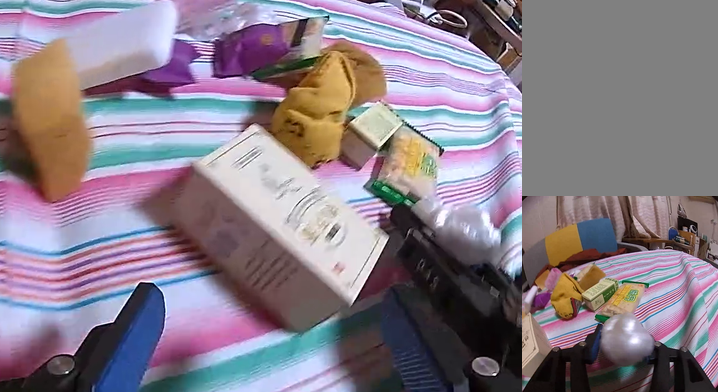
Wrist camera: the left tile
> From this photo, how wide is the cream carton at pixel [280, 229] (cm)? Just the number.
9.7
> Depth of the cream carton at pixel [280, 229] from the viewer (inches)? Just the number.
6.9
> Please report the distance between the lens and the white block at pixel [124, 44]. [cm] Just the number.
21.8
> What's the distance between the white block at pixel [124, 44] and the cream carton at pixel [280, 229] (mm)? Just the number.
151
